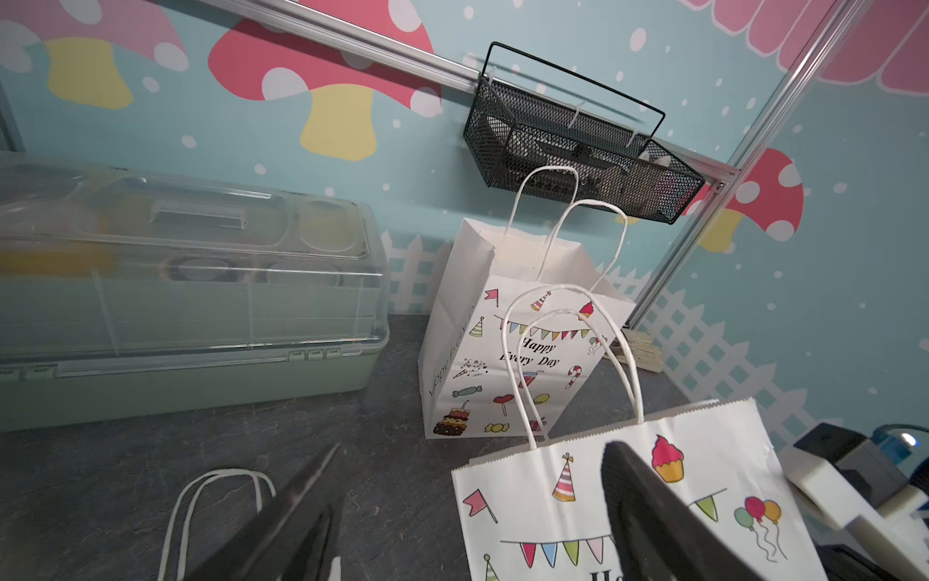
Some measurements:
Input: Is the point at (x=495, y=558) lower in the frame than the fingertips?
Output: Yes.
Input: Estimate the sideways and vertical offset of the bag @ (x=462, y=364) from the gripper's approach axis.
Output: The gripper should go 0.8 centimetres left and 17.9 centimetres down.
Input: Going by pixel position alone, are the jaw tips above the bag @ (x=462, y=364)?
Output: No.
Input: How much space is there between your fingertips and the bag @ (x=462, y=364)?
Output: Distance is 31.1 centimetres.
